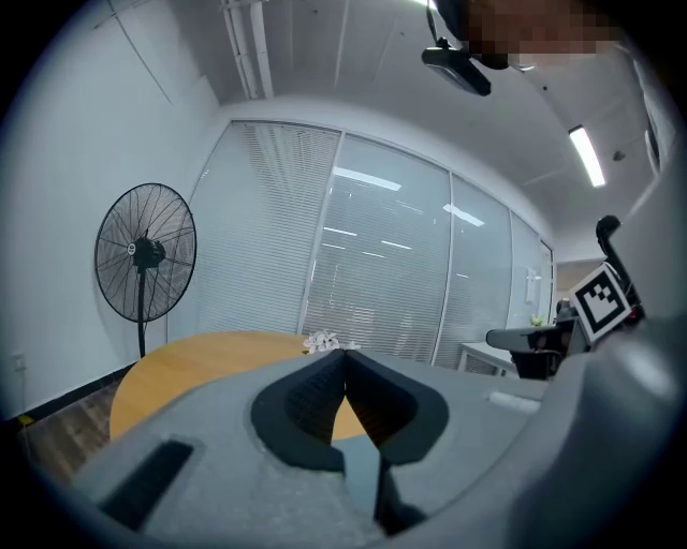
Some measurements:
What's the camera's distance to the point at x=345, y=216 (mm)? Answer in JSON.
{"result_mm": 1134}
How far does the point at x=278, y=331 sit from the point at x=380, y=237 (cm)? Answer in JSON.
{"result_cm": 98.0}
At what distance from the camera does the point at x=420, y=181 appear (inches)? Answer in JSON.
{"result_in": 50.0}
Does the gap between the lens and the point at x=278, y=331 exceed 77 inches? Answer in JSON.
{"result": false}
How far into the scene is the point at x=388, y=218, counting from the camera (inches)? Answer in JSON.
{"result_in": 46.8}
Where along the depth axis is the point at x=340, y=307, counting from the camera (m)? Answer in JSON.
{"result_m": 1.092}
